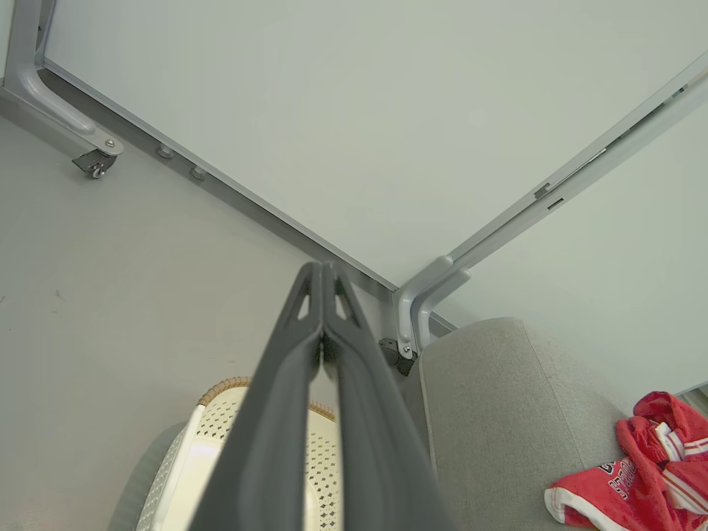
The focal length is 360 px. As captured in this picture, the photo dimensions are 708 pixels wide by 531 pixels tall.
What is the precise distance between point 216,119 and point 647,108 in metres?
0.811

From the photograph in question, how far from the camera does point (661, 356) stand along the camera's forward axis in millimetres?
1156

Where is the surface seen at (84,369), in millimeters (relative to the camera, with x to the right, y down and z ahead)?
(-361, 142, 446)

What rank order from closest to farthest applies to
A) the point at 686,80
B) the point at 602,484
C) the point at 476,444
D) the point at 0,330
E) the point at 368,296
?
the point at 0,330
the point at 602,484
the point at 476,444
the point at 686,80
the point at 368,296

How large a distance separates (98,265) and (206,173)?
365 mm

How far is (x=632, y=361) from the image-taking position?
1173 mm

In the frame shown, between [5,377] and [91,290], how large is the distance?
6.32 inches

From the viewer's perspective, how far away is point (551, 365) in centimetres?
62.2

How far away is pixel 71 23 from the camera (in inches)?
22.09

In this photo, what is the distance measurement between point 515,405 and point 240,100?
0.706 m

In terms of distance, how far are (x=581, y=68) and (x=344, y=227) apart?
1.737ft

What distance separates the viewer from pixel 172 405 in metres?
0.500

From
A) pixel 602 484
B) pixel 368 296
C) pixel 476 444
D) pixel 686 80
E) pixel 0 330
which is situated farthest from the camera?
pixel 368 296

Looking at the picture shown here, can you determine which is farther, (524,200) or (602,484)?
(524,200)

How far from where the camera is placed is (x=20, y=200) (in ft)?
1.648

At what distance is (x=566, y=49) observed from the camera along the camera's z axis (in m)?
0.622

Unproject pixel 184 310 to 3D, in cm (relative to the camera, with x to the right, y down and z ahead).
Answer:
(-29.2, 7.7, 59.9)

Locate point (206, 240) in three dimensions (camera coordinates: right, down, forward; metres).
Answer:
(-0.305, -0.054, 0.726)

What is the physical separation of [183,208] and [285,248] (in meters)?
0.260

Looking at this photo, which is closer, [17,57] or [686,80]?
[17,57]

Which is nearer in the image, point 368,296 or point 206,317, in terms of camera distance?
point 206,317

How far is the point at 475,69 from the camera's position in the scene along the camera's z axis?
64.0 cm

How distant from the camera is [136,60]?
23.90 inches
